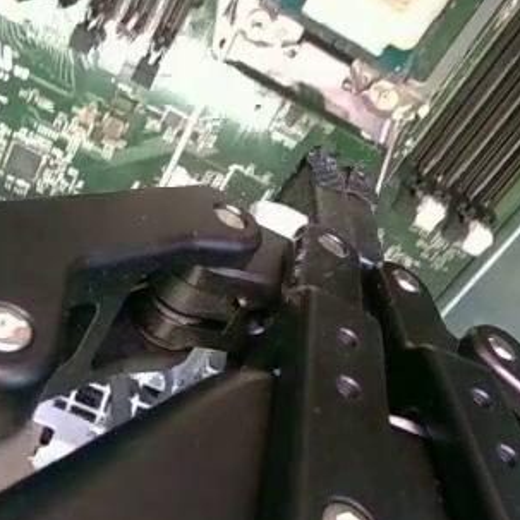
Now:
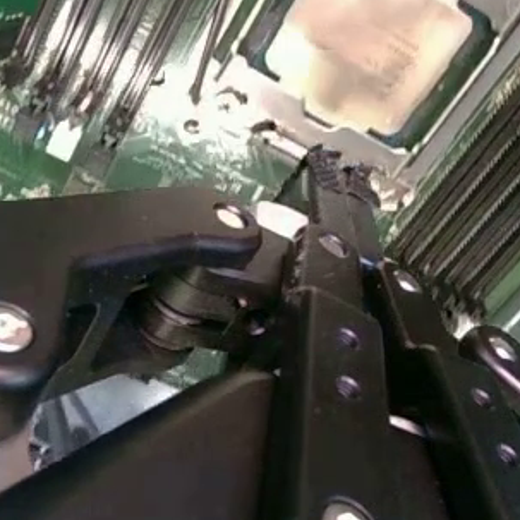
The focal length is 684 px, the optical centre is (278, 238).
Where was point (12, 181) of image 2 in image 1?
[64, 98]
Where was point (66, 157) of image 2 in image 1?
[114, 72]
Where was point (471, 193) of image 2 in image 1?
[481, 106]
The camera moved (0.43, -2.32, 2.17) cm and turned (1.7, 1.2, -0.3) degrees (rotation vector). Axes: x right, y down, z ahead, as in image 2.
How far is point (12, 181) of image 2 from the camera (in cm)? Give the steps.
Match in image 1: (64, 98)
Lens distortion: small
Without the rotation = (64, 98) rotated by (-1.7, -1.2, 0.3) degrees = (50, 117)
Shift in y = 117 - 181 = -64 px
Pixels from centre = 117 - 238 = -121 px
Depth = (focal length · move down - pixels from centre · move ahead) / shift = (684 · (-2.32) - (-121) · 2.17) / (-64) = (-1586.88 - (-262.57)) / (-64) = -1324.31 / (-64) = 20.7 cm
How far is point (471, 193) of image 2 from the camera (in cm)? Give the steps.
Match in image 1: (481, 106)
Lens distortion: small
Without the rotation = (481, 106) rotated by (-1.7, -1.2, 0.3) degrees = (465, 129)
Shift in y = 129 - 193 = -64 px
Pixels from centre = 129 - 238 = -109 px
Depth = (focal length · move down - pixels from centre · move ahead) / shift = (684 · (-2.32) - (-109) · 2.17) / (-64) = (-1586.88 - (-236.53)) / (-64) = -1350.35 / (-64) = 21.1 cm
